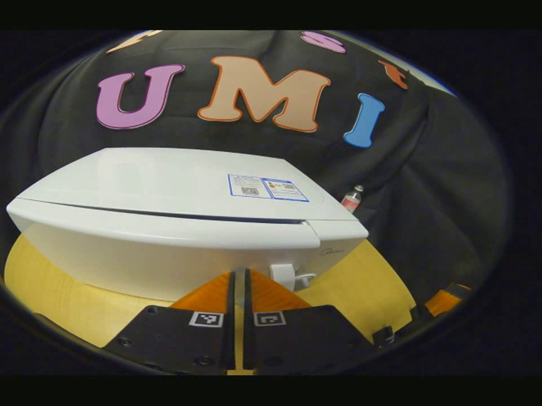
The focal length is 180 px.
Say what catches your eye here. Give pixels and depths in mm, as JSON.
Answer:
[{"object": "microwave door", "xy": [160, 247], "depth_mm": 104}]

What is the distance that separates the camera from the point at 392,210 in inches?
27.37

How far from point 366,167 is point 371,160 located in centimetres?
3.4

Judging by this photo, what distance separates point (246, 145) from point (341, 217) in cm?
36.2

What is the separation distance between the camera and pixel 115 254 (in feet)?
0.326

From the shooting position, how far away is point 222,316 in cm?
6.7

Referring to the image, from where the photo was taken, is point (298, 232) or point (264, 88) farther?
point (264, 88)

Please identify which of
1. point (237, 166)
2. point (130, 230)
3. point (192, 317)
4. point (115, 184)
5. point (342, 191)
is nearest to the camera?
point (192, 317)

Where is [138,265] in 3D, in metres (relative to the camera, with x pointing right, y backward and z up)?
(-0.111, -0.114, -0.062)

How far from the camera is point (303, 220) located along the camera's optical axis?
16.4cm

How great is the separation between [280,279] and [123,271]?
0.149 m

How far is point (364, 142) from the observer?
564 millimetres

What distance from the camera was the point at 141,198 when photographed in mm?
125

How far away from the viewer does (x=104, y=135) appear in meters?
0.334

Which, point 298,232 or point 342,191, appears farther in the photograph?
point 342,191

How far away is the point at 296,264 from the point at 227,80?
46.0cm

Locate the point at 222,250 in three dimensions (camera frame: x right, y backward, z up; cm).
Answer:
(-3.3, -11.8, -3.8)

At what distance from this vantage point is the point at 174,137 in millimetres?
405
